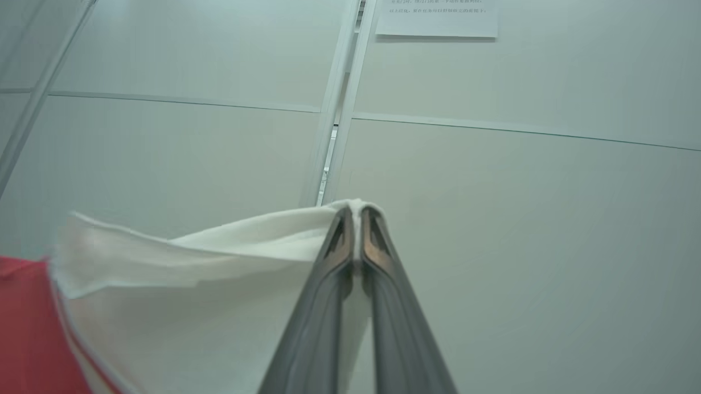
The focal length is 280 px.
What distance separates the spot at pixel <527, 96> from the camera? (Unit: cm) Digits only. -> 61.4
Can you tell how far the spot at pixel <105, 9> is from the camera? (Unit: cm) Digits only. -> 84.0
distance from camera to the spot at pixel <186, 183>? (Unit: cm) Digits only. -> 65.3
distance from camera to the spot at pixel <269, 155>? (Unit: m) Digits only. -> 0.649
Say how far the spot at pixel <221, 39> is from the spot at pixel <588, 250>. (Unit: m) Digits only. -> 0.991
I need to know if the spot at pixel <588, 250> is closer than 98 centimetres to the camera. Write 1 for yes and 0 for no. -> 1
